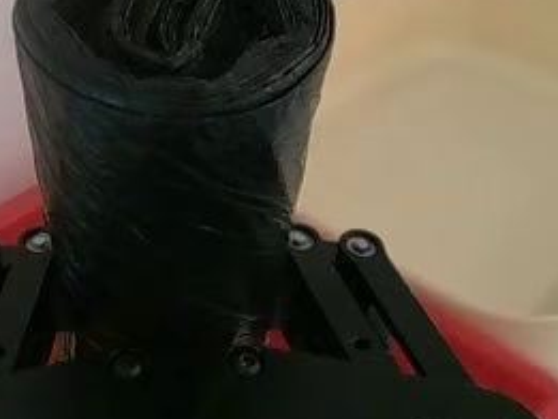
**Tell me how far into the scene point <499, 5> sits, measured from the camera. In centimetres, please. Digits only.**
70.1

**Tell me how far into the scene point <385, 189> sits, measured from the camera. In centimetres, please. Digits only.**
57.9

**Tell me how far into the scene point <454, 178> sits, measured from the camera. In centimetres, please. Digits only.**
60.3

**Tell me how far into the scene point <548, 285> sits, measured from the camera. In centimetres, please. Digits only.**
52.0

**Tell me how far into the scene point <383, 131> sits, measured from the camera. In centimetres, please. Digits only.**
63.0

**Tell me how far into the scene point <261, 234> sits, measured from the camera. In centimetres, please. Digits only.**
13.7

